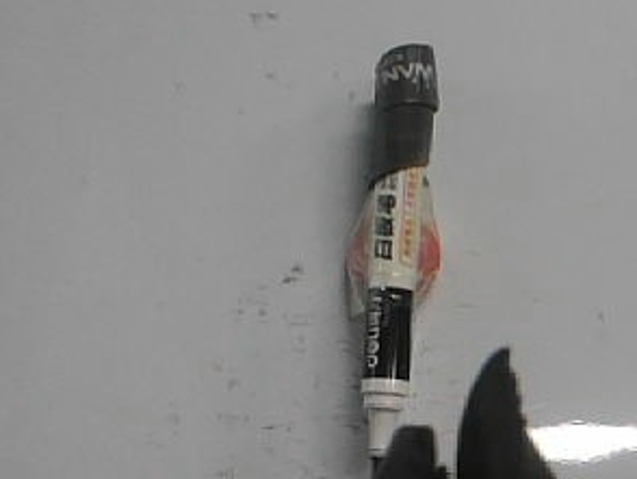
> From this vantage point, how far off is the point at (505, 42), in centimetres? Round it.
36
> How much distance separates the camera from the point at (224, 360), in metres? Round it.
0.35
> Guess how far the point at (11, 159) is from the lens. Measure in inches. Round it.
15
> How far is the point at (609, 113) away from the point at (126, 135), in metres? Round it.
0.16
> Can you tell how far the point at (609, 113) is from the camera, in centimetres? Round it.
35
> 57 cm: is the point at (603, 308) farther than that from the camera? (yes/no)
No
